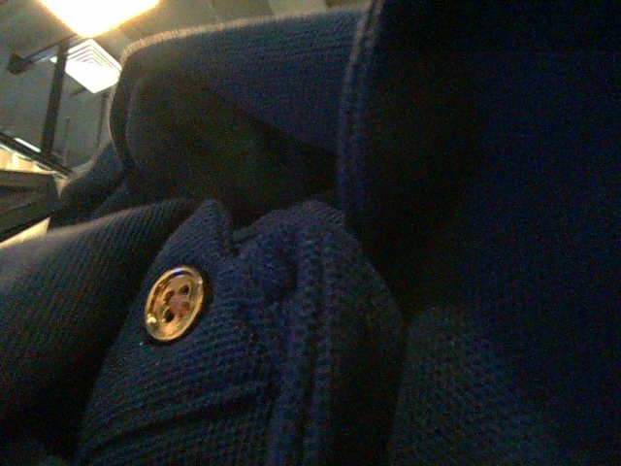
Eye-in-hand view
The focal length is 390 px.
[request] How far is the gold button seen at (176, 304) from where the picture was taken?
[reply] 6.5 centimeters
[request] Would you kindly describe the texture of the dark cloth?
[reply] Ribbed, knit-like weave
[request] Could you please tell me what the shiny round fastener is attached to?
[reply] It is attached to the dark blue fabric.
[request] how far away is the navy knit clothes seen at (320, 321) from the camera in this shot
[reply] 5.8 centimeters
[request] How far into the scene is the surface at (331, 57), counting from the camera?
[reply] 6.2 centimeters
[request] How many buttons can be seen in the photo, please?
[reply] One button
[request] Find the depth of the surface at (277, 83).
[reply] 6.7 centimeters
